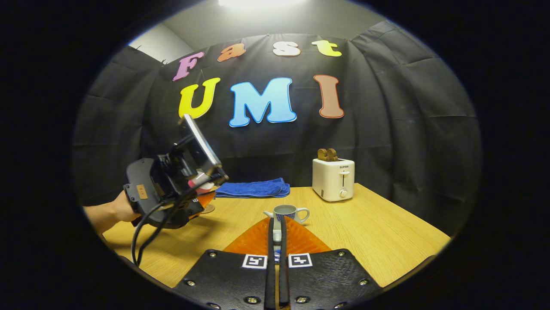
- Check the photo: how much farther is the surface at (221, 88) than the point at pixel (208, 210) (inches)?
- 11.2 inches
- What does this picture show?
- A fisheye view from a gripper shows a wooden table with household items on it and a hand holding another device at the left.
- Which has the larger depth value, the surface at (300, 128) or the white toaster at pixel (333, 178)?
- the surface at (300, 128)
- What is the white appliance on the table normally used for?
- Toasting bread.
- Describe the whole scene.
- A wooden table stands in front of black curtains decorated with colorful letters reading "Fast UMI". On it are a white toaster, a blue cloth and a small grey cup-like vessel with a handle. A hand holds a black device with cables on the left, and the camera's own gripper, with black and orange parts, is at the bottom.
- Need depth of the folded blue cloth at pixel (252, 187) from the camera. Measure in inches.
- 24.3 inches
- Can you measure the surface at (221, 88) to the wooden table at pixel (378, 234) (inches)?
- 40.2 inches
